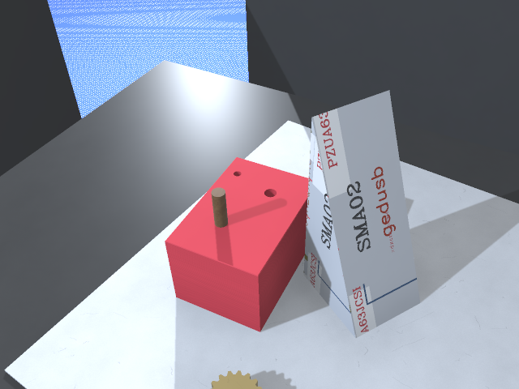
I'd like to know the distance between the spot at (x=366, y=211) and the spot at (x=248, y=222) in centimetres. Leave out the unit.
8.7
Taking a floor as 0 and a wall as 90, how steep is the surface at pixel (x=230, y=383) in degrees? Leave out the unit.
0
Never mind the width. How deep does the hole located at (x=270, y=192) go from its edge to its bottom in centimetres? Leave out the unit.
0.5
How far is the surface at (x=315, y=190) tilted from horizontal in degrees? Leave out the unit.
90
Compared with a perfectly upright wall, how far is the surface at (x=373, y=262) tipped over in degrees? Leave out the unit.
24
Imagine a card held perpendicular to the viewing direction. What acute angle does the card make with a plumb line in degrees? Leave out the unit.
42
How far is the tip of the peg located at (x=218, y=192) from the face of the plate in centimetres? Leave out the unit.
3.1
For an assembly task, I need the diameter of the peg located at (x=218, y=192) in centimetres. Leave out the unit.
1.0
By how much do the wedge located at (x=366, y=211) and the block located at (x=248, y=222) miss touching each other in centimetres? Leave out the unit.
0.8
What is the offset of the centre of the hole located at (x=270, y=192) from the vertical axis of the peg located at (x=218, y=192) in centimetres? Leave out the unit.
5.0
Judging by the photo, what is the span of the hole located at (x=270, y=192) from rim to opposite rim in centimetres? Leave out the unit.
1.0
